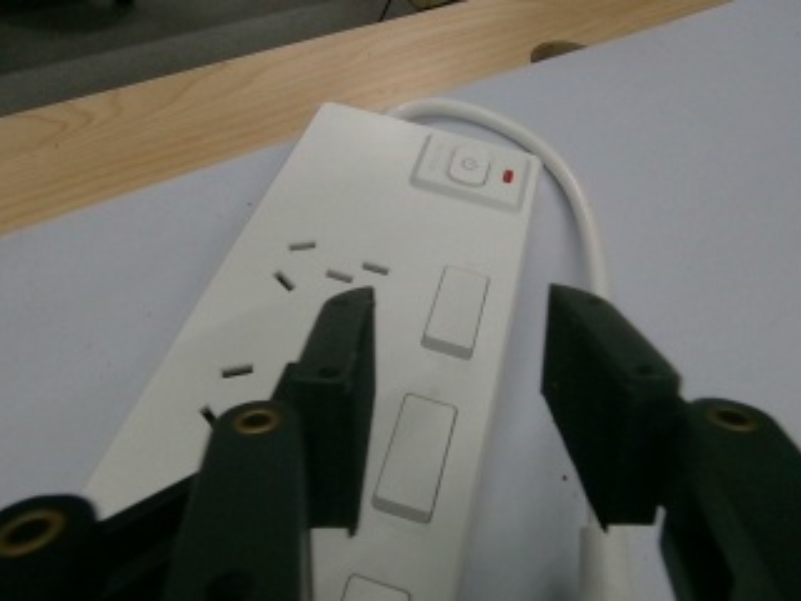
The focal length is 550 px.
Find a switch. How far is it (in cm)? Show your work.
Location: (406, 489)
Edge pixels: (400, 514), (434, 401)
Span in the image = √((434 - 400)² + (514 - 401)²) = 118 px
True span ≈ 2.9 cm
Depth = focal length × true span / span in the image = 550 × 2.9 / 118 = 13.5 cm
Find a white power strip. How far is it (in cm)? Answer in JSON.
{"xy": [391, 214], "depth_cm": 17.5}
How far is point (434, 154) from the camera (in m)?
0.19
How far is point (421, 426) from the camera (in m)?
0.14
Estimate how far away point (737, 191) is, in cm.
23.6
